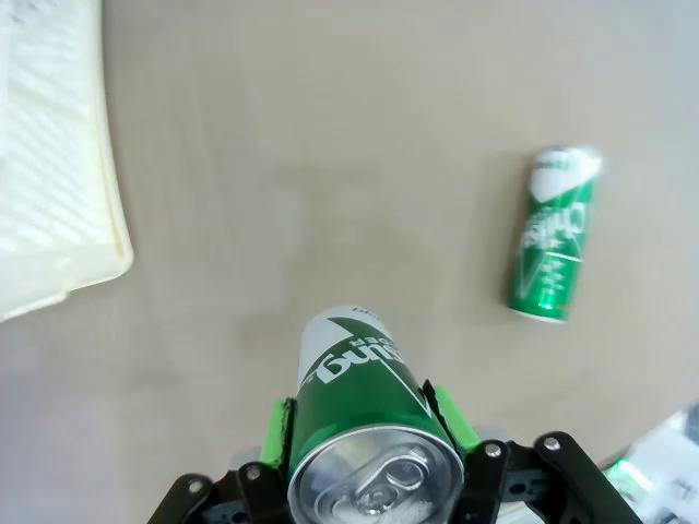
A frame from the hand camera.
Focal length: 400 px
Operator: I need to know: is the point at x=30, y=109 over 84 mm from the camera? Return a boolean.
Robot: true
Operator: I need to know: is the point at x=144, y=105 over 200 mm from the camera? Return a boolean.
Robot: true
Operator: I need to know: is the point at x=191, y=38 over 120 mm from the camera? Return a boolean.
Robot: true
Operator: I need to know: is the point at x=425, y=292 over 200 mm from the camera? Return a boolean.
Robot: true
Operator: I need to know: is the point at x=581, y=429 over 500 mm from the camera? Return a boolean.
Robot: false
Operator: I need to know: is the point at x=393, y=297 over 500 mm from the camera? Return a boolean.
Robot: false
